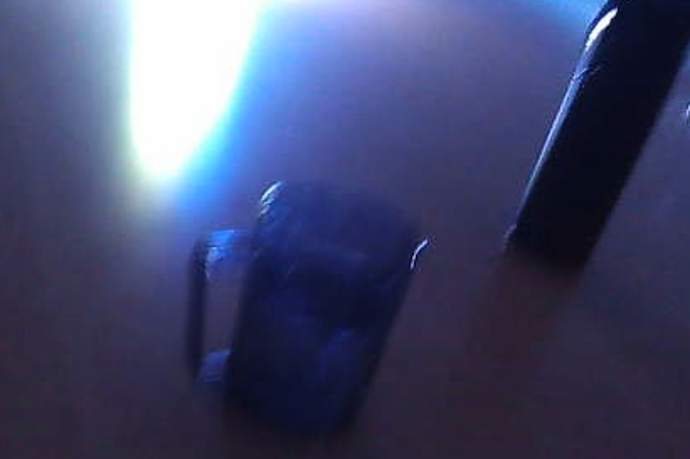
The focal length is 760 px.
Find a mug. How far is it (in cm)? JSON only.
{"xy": [327, 256], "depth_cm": 34.0}
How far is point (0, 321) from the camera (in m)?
0.390
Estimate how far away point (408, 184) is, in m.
0.653
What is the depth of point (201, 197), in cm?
55.5
